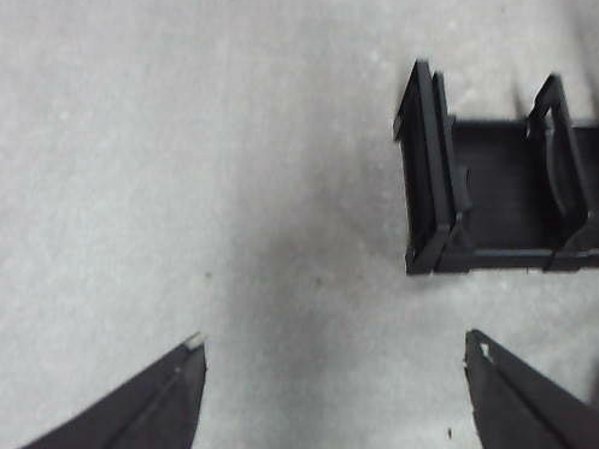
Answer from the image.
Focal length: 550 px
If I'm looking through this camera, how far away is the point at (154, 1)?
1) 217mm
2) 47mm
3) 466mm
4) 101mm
3) 466mm
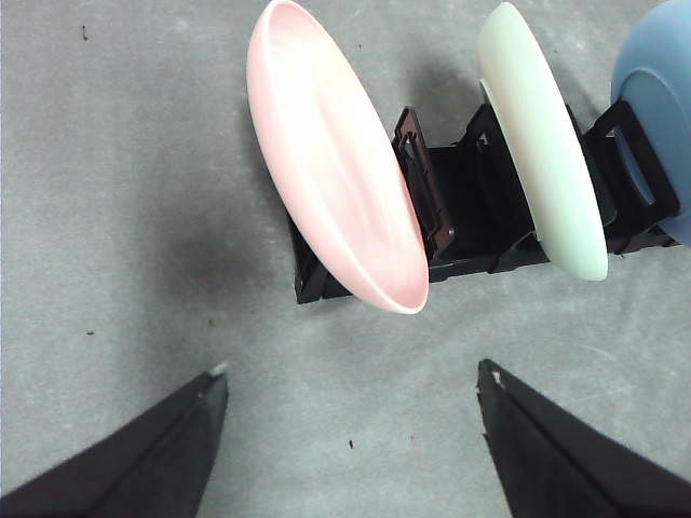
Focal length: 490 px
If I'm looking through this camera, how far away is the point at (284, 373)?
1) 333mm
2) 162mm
1) 333mm
